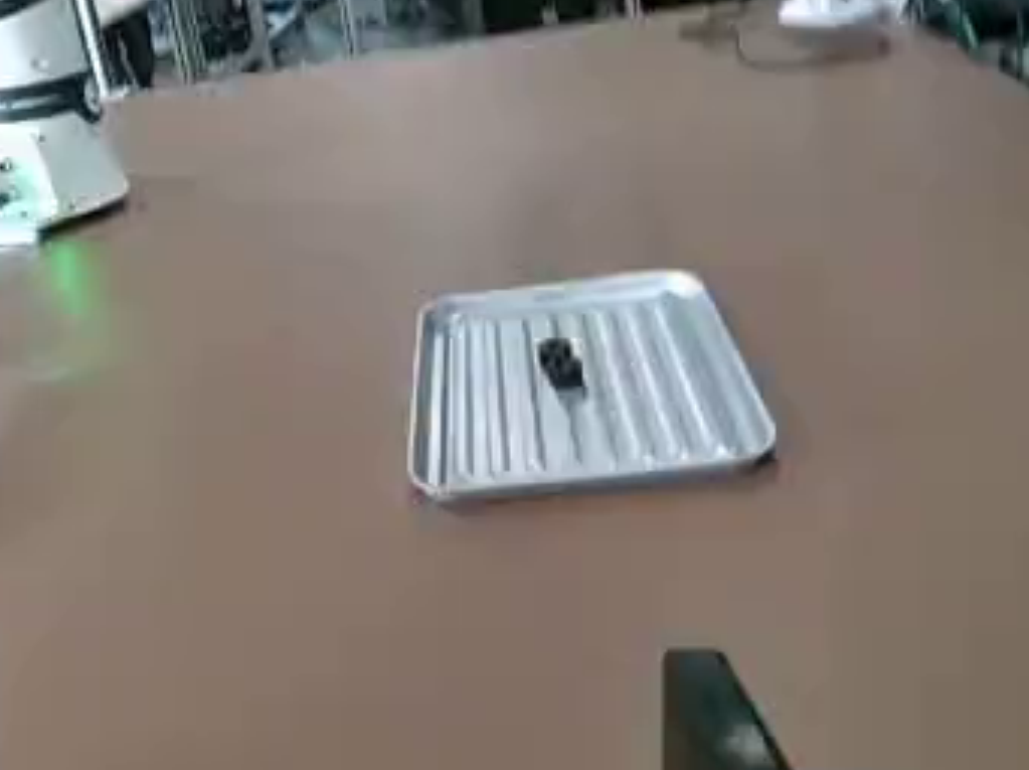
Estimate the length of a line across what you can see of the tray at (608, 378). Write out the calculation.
Real span: about 20.1 cm
Edge pixels: (414, 400), (747, 370)
Span in pixels = sqrt((747 - 414)^2 + (400 - 370)^2) = 334 px
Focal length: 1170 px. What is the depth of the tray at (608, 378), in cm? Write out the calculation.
Depth = focal length * real span / span in pixels = 1170 * 20.1 / 334 = 70.4 cm
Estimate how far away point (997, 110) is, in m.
1.11
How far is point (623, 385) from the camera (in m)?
0.71
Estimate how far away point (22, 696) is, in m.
0.53
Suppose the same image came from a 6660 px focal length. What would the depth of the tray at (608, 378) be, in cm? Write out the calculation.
Depth = focal length * real span / span in pixels = 6660 * 20.1 / 334 = 400.8 cm
